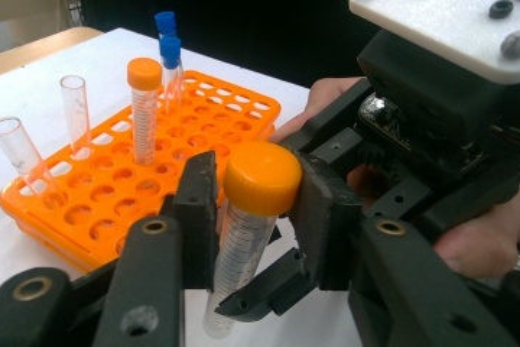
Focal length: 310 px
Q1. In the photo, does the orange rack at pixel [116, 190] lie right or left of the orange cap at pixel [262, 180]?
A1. left

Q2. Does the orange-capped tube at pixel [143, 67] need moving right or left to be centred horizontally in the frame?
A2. right

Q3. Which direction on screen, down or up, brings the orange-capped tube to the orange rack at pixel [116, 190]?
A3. down

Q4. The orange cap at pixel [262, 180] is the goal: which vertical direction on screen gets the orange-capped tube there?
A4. down

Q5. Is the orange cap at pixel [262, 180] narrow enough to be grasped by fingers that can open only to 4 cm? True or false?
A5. True

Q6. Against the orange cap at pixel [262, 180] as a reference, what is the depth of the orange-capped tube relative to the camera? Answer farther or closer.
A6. farther

